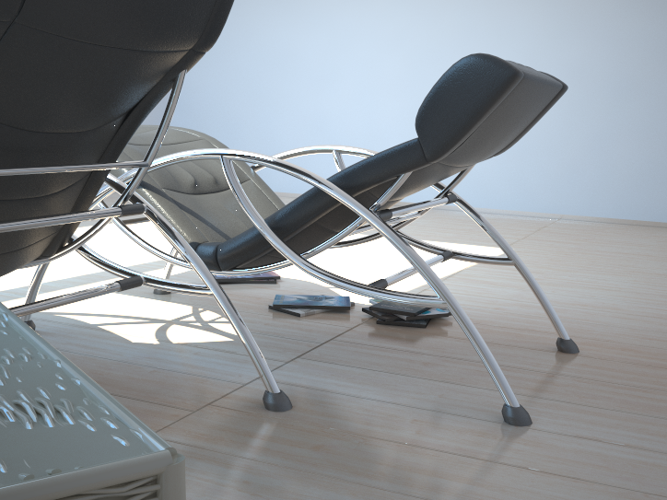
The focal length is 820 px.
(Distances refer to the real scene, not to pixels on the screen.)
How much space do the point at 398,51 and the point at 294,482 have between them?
5938mm

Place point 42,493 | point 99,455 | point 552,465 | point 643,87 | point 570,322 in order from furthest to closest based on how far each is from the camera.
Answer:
point 643,87, point 570,322, point 552,465, point 99,455, point 42,493

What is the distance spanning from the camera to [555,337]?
2.99 m

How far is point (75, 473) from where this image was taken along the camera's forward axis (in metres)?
0.60

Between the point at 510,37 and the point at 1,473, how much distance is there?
6.68 meters

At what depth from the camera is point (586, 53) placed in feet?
21.4

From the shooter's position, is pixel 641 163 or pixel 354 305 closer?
pixel 354 305

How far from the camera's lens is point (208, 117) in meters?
8.17

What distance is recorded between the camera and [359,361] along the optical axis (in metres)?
2.63

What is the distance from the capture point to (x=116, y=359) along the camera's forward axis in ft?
8.49

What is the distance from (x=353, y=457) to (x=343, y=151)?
1.46 meters

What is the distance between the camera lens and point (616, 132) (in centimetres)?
649

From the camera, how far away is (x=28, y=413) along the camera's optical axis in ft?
2.38

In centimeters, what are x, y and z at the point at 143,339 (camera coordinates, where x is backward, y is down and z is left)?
(-282, 30, 65)

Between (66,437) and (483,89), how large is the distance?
63.8 inches

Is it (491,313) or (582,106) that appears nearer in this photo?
(491,313)

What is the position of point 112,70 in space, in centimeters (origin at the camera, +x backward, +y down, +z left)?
(-186, -41, 50)

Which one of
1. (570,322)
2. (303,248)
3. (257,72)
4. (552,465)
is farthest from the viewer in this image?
(257,72)

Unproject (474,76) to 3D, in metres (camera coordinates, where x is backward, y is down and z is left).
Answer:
(-2.08, -0.45, -0.36)

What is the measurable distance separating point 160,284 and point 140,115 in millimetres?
470

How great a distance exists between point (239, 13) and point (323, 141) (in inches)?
59.6

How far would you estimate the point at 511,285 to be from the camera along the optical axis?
3.91 m

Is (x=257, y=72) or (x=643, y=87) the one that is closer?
(x=643, y=87)
